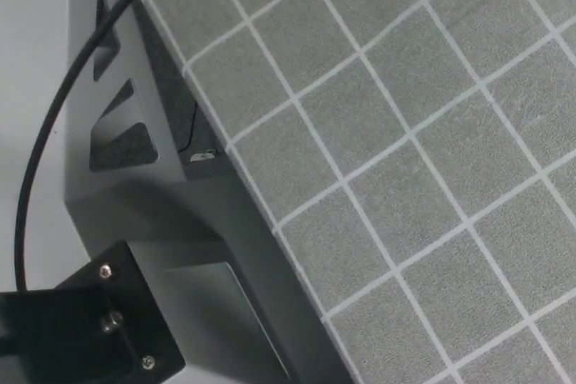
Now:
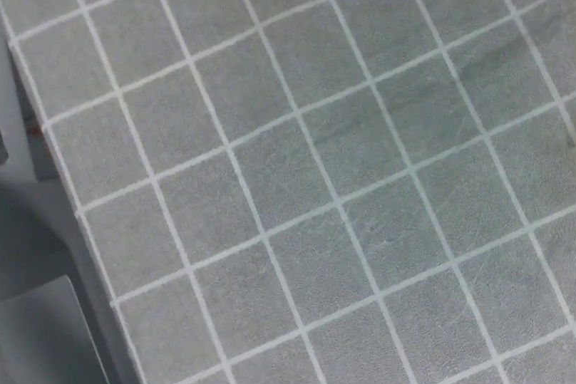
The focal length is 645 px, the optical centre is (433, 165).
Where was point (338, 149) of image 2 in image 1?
[473, 29]
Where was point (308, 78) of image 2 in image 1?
out of view
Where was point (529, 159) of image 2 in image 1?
out of view
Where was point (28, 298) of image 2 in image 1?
[196, 267]
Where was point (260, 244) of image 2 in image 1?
[408, 143]
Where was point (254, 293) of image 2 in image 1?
[411, 193]
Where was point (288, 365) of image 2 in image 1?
[459, 261]
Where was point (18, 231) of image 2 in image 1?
[177, 220]
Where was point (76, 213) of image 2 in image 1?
[227, 147]
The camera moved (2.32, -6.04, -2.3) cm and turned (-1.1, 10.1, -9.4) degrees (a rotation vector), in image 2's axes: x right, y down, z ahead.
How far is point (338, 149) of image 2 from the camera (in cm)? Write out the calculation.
In image 1: (473, 29)
Lens distortion: small
Without the rotation = (473, 29) rotated by (1.1, -10.1, 9.4) degrees = (382, 15)
Shift in y = 15 - 149 = -134 px
Pixels from centre = 15 - 165 = -150 px
Depth = (focal length * move down - pixels from centre * move ahead) / shift = (645 * (-6.04) - (-150) * (-2.3)) / (-134) = (-3895.8 - 345) / (-134) = -4240.8 / (-134) = 31.6 cm
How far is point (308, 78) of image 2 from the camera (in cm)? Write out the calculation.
In image 1: out of view, so can't triangulate
Depth by eye: about 32.2 cm
